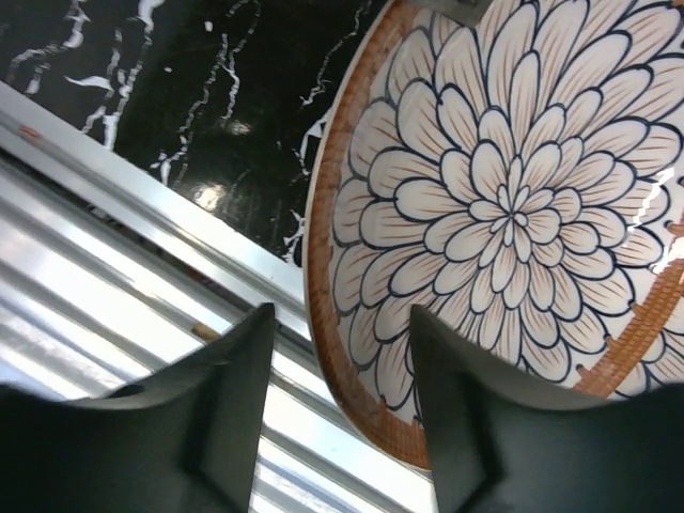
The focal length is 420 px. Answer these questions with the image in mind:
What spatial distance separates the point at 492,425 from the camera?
0.215ft

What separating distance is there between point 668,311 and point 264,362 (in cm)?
19.9

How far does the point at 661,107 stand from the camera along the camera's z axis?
17.6 cm

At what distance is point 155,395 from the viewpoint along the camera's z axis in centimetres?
7.1

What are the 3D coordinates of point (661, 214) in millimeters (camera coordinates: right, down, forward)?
(149, -22, 196)

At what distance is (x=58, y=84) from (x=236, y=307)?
0.485ft

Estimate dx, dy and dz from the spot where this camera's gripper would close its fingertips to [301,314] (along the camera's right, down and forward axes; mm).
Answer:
(-23, 10, 80)

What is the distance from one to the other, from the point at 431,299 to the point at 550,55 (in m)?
0.104

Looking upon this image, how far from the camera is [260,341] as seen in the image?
12.0cm

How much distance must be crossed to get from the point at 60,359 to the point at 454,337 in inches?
8.84

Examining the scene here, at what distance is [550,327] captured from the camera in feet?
0.659

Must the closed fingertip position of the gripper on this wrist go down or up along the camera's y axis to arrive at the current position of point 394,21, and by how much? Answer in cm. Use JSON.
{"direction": "up", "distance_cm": 8.5}

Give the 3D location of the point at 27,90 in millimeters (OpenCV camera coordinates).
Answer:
(-166, -89, 215)

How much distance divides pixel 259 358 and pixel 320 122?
0.140 metres

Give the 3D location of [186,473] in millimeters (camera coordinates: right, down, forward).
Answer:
(-25, 34, 66)

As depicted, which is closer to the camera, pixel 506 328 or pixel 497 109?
pixel 497 109

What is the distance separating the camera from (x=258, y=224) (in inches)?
8.77

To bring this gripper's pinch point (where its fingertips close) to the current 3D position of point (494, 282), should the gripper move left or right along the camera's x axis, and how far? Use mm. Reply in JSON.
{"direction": "right", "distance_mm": 67}

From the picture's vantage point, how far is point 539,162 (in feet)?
0.575

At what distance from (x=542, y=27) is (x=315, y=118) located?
0.110 m

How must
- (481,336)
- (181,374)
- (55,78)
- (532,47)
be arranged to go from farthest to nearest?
(55,78) → (481,336) → (532,47) → (181,374)

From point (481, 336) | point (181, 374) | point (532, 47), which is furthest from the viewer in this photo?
point (481, 336)

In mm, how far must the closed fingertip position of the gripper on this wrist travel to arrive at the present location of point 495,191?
81

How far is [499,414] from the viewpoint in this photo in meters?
0.062

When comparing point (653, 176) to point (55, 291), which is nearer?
point (653, 176)

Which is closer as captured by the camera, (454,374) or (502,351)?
(454,374)

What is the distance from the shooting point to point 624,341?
8.05 inches
